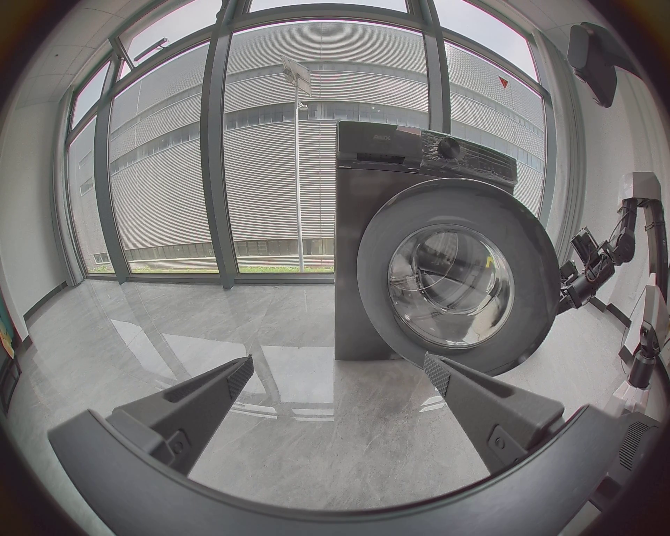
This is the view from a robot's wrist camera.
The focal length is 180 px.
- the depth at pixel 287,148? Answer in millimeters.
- Roughly 1017 millimeters.
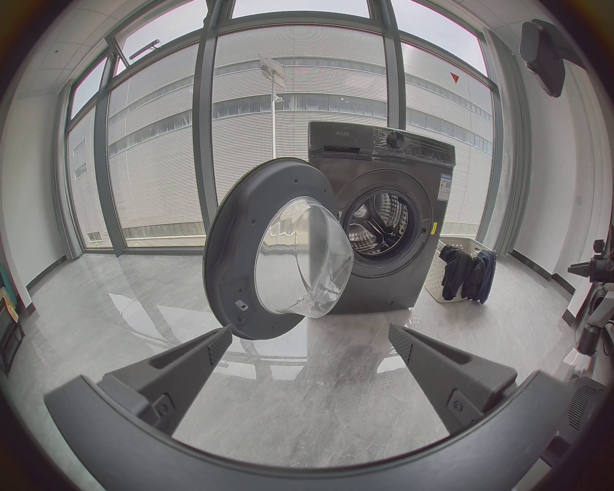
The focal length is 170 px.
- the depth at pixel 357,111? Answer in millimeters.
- Roughly 1020 millimeters.
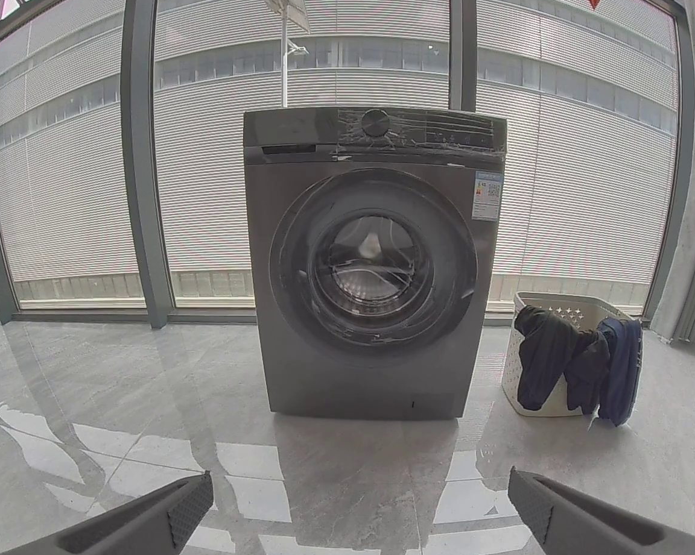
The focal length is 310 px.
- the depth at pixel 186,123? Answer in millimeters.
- Roughly 1367 millimeters.
